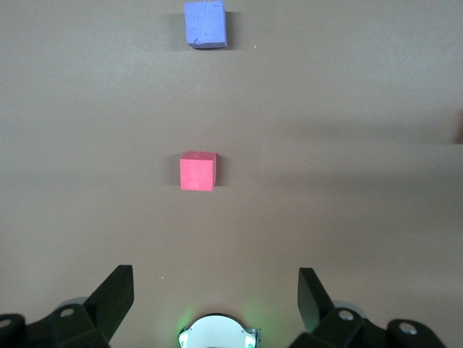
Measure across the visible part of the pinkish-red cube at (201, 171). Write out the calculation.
True size ≈ 6.4 cm
Edges: (180, 171), (215, 171)
Apparent size = 215 - 180 = 35 px
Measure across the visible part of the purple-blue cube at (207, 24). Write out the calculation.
True size ≈ 6.1 cm
Edges: (186, 26), (225, 23)
Apparent size = sqrt((225 - 186)^2 + (26 - 23)^2) = 39 px
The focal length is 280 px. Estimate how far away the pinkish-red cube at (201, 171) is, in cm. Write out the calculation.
Depth = focal length * true size / apparent size = 280 * 6.4 / 35 = 51.2 cm
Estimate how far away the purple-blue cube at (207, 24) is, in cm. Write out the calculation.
Depth = focal length * true size / apparent size = 280 * 6.1 / 39 = 43.8 cm
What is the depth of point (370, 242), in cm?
60.8
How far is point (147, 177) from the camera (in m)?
0.580
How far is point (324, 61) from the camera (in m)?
0.501
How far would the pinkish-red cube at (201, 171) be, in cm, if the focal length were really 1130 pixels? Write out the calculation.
Depth = focal length * true size / apparent size = 1130 * 6.4 / 35 = 206.6 cm
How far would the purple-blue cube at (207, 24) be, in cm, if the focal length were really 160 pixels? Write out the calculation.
Depth = focal length * true size / apparent size = 160 * 6.1 / 39 = 25.0 cm
